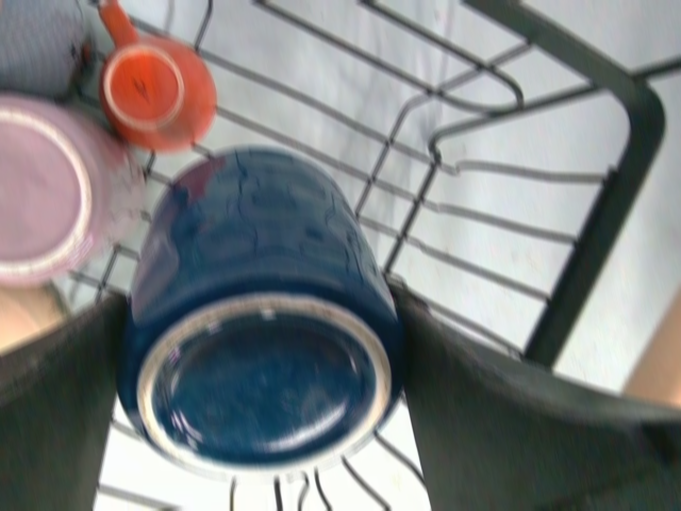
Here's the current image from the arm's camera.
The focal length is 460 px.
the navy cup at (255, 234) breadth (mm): 73
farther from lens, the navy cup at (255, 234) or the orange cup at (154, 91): orange cup
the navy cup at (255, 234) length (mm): 109
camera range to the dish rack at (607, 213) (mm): 183
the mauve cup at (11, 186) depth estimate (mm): 196
